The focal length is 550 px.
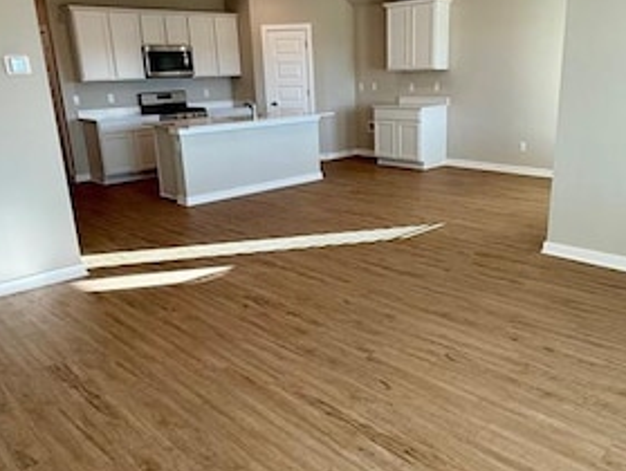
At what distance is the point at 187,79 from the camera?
8322mm

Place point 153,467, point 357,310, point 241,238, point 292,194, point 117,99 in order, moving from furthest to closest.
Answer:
point 117,99 → point 292,194 → point 241,238 → point 357,310 → point 153,467

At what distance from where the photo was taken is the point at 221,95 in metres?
8.70

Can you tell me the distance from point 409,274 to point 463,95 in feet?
15.3

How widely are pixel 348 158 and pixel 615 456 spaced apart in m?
7.34

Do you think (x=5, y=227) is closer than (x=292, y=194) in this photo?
Yes

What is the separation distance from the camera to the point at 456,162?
800cm

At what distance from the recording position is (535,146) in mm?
7047

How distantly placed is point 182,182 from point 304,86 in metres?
3.35

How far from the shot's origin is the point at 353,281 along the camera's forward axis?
376 centimetres

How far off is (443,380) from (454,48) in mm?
6265

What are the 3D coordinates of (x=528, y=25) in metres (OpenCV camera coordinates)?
(2.71, -2.60, 6.85)

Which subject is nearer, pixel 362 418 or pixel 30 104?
pixel 362 418

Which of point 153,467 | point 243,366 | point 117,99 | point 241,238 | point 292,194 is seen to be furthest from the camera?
point 117,99

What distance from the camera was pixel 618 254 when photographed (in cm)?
370

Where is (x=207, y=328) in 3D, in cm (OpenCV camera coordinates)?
(-58, 53, 315)

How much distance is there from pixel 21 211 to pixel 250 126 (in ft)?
9.56

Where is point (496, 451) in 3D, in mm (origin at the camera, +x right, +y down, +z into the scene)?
(688, 802, 1996)

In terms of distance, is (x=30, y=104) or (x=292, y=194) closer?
(x=30, y=104)

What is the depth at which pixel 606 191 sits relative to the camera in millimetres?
3667

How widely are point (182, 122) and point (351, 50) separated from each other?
136 inches

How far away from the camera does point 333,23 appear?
28.3 ft

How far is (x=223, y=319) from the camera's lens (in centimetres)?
326
